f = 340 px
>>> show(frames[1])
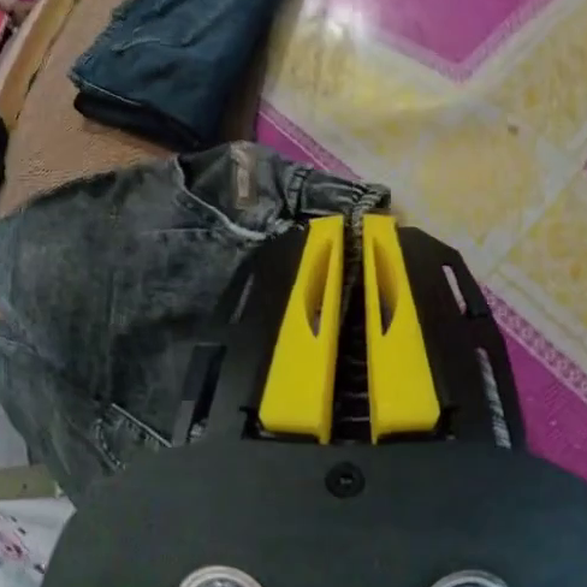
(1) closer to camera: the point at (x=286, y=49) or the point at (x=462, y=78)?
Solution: It's the point at (x=462, y=78).
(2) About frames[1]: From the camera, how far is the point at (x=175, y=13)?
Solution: The point at (x=175, y=13) sits about 25.4 centimeters away.
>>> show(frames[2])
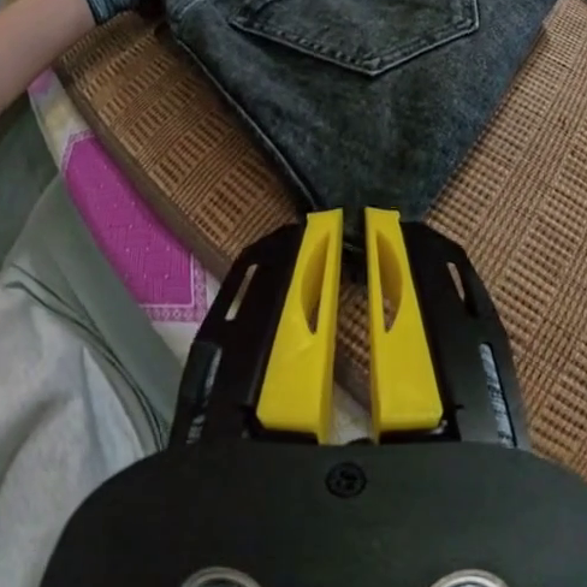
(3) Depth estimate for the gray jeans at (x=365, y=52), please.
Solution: Roughly 17.9 centimeters from the viewpoint.
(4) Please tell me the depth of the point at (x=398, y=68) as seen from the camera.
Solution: Approximately 17.1 centimeters.
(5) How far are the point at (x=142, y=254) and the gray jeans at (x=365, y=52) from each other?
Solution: The distance is about 20.6 centimeters.
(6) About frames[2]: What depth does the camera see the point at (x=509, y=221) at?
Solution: 16.9 centimeters from the camera.
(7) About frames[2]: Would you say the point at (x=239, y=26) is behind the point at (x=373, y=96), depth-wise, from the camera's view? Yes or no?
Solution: Yes.
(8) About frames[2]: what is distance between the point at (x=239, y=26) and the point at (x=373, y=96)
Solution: approx 13.9 centimeters
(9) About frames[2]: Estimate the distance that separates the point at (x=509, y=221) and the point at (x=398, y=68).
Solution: It's about 11.8 centimeters.
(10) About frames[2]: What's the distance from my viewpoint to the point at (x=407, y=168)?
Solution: Around 16.6 centimeters.
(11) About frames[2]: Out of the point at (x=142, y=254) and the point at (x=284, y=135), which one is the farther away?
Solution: The point at (x=142, y=254), I'd say.
